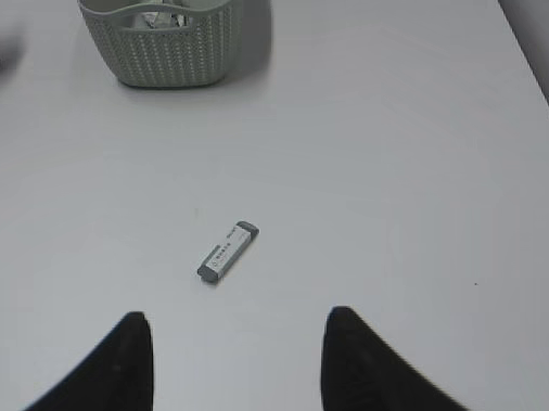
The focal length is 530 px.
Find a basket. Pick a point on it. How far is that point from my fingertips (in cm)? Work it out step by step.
Where the fingertips would meet: at (239, 351), depth: about 12.1 cm
Basket: at (192, 54), depth: about 49.1 cm
Forward = object depth - fingertip depth = 49.1 - 12.1 = 37.0 cm
Right of the fingertips: about -4.6 cm
Down from the fingertips: about -19.6 cm
Total distance = sqrt(forward^2 + right^2 + down^2) = sqrt(37.0^2 + (-4.6)^2 + (-19.6)^2) = 42.1 cm
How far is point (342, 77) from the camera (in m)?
0.534
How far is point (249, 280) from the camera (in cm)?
40.3
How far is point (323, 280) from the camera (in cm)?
40.0
